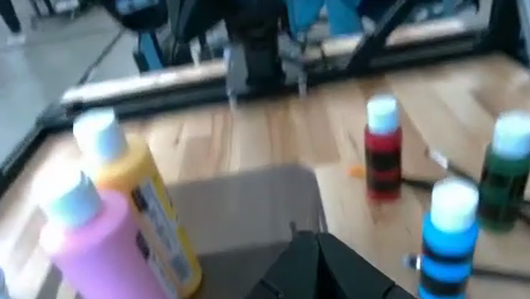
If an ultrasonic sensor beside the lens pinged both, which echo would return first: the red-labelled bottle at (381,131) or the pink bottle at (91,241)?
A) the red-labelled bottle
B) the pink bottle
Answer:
B
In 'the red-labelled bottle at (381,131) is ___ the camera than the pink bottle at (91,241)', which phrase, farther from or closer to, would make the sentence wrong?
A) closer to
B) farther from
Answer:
A
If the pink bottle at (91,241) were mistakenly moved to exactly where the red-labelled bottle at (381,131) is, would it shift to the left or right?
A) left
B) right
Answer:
B
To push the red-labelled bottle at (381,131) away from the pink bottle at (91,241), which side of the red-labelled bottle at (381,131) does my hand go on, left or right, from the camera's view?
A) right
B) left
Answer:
B
